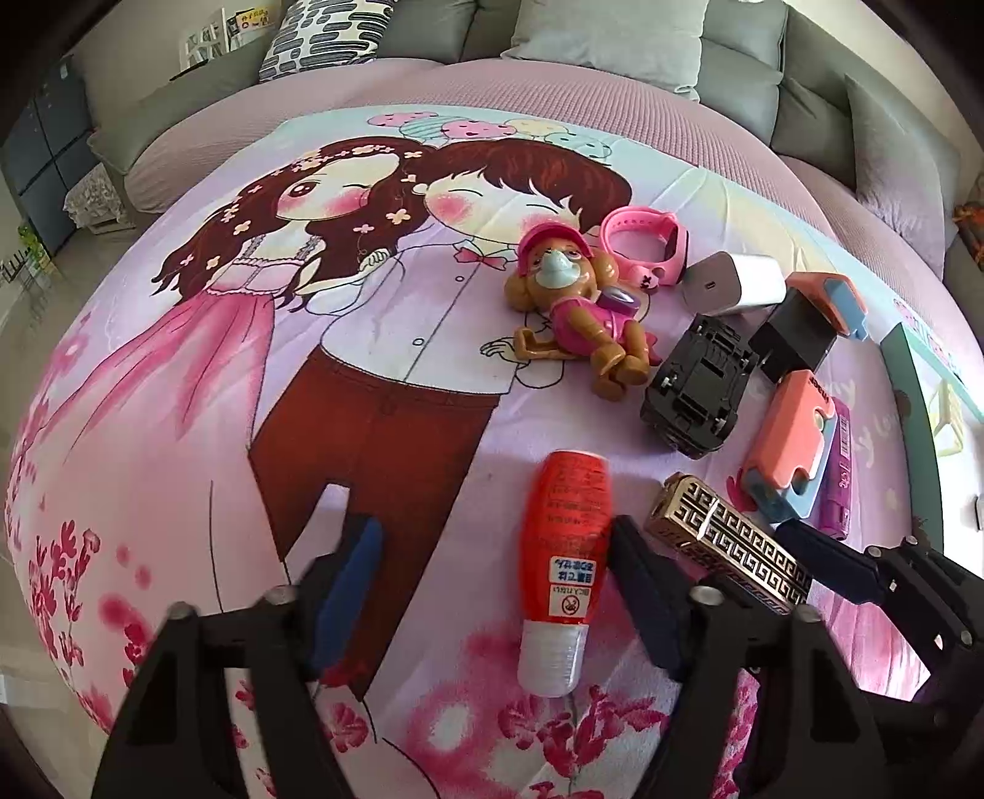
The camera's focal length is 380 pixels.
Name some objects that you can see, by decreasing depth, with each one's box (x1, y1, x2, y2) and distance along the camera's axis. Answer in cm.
1. pink wristwatch: [599, 206, 689, 292]; 17.7 cm
2. white power adapter: [682, 251, 787, 317]; 14.4 cm
3. black box: [749, 288, 837, 384]; 13.9 cm
4. black toy car: [640, 315, 758, 460]; 11.5 cm
5. orange and blue toy: [742, 370, 837, 523]; 11.2 cm
6. gold patterned lighter: [646, 473, 812, 613]; 10.8 cm
7. red glue bottle: [518, 451, 612, 698]; 10.1 cm

